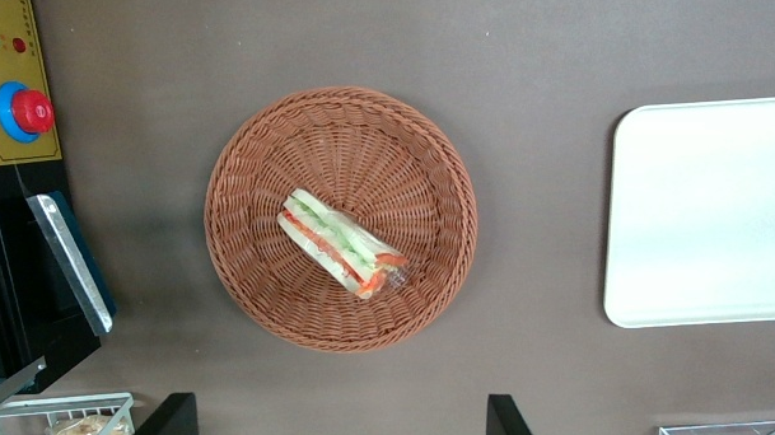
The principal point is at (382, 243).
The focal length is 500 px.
Starting at the gripper's fingertips, how far do you go along each camera axis (x forward, y right, z down) to get to the sandwich? Answer in cm as x, y, z. (32.7, -2.8, -5.2)
